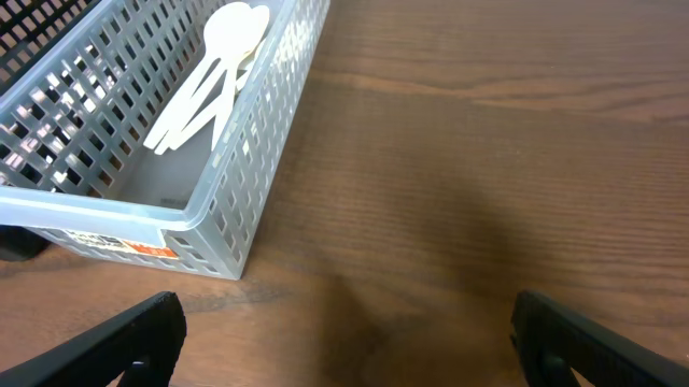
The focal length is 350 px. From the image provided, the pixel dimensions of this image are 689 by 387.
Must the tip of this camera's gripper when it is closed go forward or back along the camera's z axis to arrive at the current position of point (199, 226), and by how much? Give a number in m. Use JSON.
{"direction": "forward", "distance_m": 0.032}

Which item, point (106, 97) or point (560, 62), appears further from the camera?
point (560, 62)

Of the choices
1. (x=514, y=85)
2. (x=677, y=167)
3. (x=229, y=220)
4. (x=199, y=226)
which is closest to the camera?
(x=199, y=226)

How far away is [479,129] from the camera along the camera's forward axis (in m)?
0.270

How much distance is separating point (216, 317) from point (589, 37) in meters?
0.409

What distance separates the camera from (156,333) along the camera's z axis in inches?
3.26

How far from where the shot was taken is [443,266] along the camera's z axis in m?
0.207

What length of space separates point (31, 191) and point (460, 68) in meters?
0.309

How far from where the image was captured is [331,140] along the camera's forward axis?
265 millimetres

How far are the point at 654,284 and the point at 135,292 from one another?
300 millimetres

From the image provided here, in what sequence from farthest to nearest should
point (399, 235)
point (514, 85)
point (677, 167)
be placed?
point (514, 85) > point (677, 167) > point (399, 235)

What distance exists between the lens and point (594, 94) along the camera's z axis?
0.957 ft

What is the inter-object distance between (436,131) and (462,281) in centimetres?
11.9

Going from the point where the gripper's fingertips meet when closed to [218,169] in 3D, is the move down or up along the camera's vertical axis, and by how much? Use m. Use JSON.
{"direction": "up", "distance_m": 0.044}

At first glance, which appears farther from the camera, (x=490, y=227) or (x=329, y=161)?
(x=329, y=161)

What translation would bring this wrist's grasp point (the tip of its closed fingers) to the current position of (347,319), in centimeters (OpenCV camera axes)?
(0.3, 3.5, 9.6)

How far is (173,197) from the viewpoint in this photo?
0.237 m

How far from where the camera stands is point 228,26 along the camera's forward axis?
31.2 centimetres

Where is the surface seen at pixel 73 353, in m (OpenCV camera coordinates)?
(-0.047, 0.028, 0.061)

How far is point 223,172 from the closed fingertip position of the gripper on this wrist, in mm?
77

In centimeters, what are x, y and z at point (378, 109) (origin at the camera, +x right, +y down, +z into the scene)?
(3.0, -6.7, 28.4)

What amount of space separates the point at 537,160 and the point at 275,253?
7.73 inches

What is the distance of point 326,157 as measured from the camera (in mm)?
256

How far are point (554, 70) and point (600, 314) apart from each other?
0.219 m

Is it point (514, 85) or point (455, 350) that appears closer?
point (455, 350)

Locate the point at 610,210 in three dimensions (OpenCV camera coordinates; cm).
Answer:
(17.8, 1.2, 22.8)

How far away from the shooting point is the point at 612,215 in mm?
225
